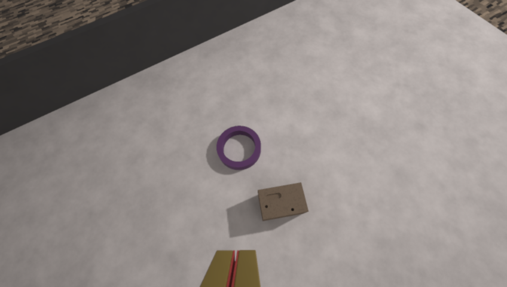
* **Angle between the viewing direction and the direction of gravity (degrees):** 22
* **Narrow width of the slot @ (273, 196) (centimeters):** 1.1
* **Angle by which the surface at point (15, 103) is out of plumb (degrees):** 0
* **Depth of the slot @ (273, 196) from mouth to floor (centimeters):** 0.4
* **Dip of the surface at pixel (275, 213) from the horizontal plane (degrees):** 0
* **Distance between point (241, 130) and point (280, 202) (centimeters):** 19.3
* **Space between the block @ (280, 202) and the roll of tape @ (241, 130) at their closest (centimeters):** 6.4
